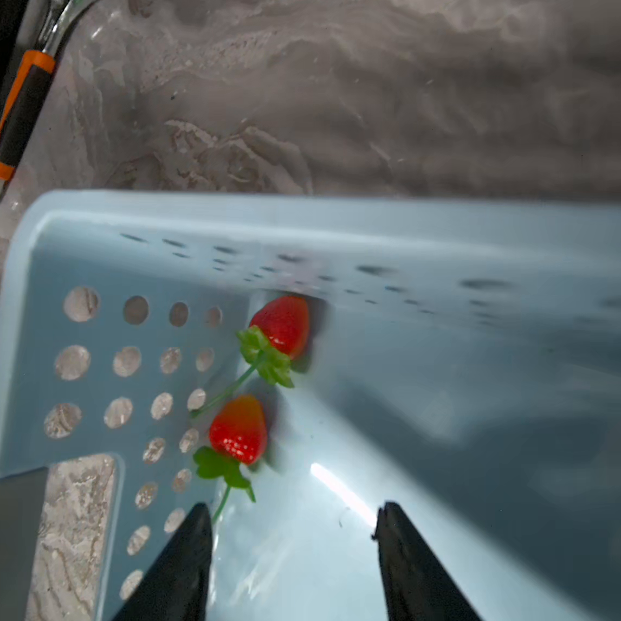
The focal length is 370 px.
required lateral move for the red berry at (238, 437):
left
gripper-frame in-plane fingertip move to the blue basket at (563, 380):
right by 7.1 cm; up by 3.0 cm
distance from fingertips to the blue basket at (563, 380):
8.0 cm
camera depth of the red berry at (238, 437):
13.4 cm
